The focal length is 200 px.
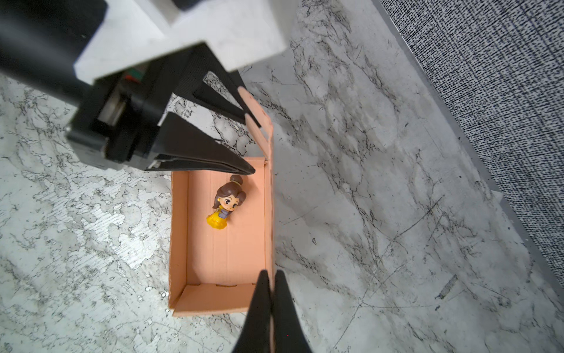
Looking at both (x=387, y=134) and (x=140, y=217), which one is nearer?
(x=140, y=217)

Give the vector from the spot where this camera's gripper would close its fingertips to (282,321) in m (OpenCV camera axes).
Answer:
(0.002, -0.005, -0.031)

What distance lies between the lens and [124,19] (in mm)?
60

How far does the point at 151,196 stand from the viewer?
25.2 cm

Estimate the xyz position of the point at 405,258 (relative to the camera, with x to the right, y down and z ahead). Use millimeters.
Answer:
(188, 116, 282)

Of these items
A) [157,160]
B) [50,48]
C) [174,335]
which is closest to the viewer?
[50,48]

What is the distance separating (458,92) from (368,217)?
0.23 m

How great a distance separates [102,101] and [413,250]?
14.42 inches

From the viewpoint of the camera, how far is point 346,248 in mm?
274

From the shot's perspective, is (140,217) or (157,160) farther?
(140,217)

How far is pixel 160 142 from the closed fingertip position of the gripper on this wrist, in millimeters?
88

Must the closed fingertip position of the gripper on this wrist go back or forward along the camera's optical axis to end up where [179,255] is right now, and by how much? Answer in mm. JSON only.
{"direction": "forward", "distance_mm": 128}

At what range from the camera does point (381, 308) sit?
270 mm

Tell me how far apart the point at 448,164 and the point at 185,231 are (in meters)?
0.39

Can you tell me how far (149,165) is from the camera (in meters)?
0.11

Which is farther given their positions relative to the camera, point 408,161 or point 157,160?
point 408,161

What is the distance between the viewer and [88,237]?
238 millimetres

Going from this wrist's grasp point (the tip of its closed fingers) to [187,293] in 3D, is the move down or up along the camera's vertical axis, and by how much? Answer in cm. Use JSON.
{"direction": "down", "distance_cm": 7.7}

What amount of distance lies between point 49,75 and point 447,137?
0.44 meters

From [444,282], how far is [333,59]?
1.138 ft

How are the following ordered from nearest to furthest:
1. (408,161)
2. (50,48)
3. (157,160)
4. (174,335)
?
(50,48) → (157,160) → (174,335) → (408,161)

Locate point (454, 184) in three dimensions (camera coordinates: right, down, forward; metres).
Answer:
(0.279, 0.020, 0.305)

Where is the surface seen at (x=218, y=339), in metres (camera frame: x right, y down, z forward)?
(-0.068, 0.193, 0.243)

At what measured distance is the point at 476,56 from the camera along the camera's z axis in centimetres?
27.2

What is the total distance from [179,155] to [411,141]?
332 mm

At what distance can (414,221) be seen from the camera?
0.29 m

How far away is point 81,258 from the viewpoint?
234 millimetres
